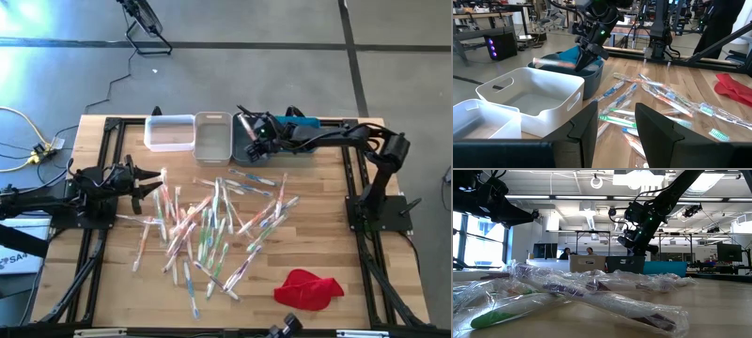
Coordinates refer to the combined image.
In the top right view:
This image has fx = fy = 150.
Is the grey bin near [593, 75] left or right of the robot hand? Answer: left
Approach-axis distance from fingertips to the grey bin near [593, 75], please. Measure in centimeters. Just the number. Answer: 28.8
